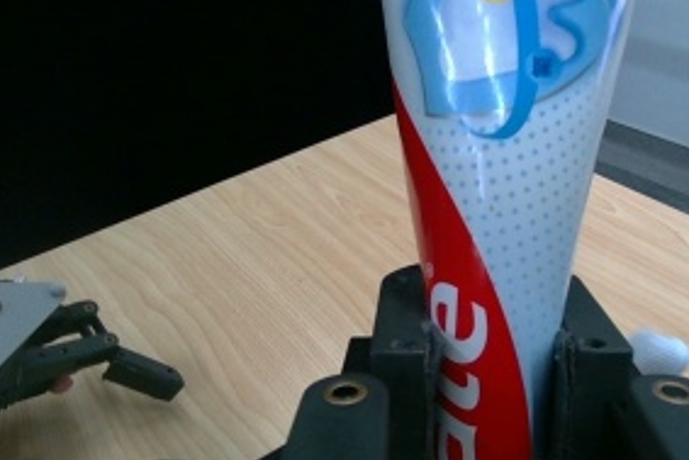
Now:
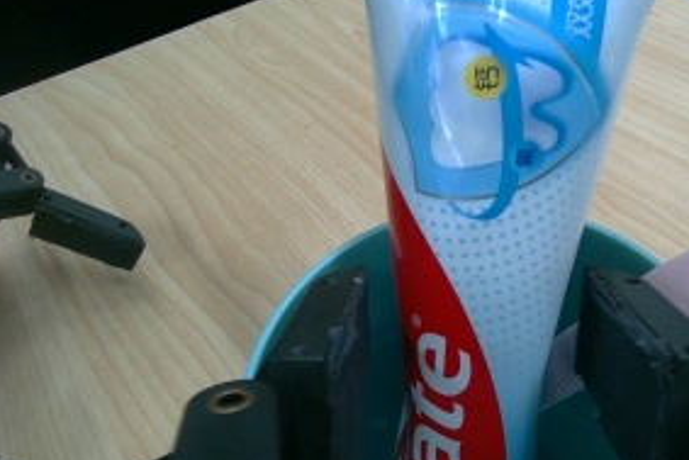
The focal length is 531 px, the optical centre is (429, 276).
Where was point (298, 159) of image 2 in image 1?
[293, 307]
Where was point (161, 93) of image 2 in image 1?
[185, 248]
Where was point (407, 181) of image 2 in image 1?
moved
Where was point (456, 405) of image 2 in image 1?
moved
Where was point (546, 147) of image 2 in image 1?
moved
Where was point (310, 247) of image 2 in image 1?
[301, 379]
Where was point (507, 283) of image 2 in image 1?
moved
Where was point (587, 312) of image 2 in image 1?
on the gripper
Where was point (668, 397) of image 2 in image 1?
on the gripper
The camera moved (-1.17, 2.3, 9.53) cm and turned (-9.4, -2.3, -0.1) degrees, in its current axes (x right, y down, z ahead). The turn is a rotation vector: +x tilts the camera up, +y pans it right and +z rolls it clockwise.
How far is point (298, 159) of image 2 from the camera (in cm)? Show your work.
Same point in image 1: (293, 307)
Lens distortion: small
Corrected for the turn = (293, 307) rotated by (9.4, 2.3, 0.1) degrees = (315, 220)
Shift in y = 220 - 159 = 61 px
Pixels from centre = 220 - 276 = -56 px
Depth = (focal length · move down - pixels from centre · move ahead) / shift = (531 · 2.3 - (-56) · 9.53) / 61 = (1221.3 - (-533.68)) / 61 = 1754.98 / 61 = 28.8 cm
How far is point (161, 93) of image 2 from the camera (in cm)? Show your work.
Same point in image 1: (185, 248)
Lens distortion: small
Corrected for the turn = (185, 248) rotated by (9.4, 2.3, 0.1) degrees = (205, 160)
Shift in y = 160 - 93 = 67 px
Pixels from centre = 160 - 276 = -116 px
Depth = (focal length · move down - pixels from centre · move ahead) / shift = (531 · 2.3 - (-116) · 9.53) / 67 = (1221.3 - (-1105.48)) / 67 = 2326.78 / 67 = 34.7 cm
